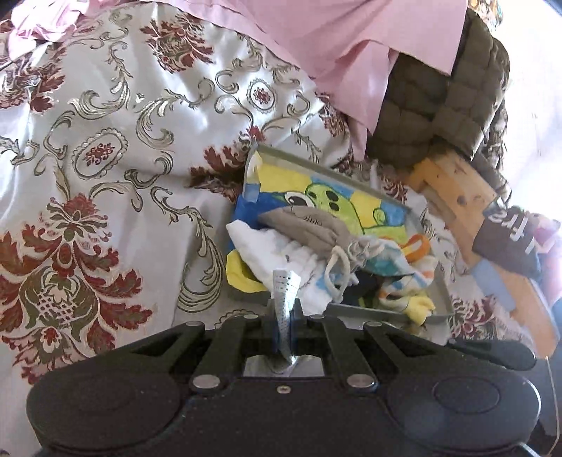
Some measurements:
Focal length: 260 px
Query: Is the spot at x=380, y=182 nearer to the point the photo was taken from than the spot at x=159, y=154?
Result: no
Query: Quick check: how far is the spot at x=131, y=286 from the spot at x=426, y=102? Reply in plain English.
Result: distance from the spot at x=131, y=286 to the spot at x=426, y=102 is roughly 77.8 cm
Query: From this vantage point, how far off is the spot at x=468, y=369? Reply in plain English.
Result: From the viewpoint of this photo, the spot at x=468, y=369 is 5.4 cm away.
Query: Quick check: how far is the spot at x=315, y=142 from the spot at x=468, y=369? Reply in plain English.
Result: A string stretched from the spot at x=315, y=142 to the spot at x=468, y=369 would measure 48.8 cm.
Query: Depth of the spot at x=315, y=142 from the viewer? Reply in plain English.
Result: Measured from the camera, the spot at x=315, y=142 is 48.5 cm away.
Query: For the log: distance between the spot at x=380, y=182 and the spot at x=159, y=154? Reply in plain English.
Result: Taking depth into account, the spot at x=380, y=182 and the spot at x=159, y=154 are 49.0 cm apart.
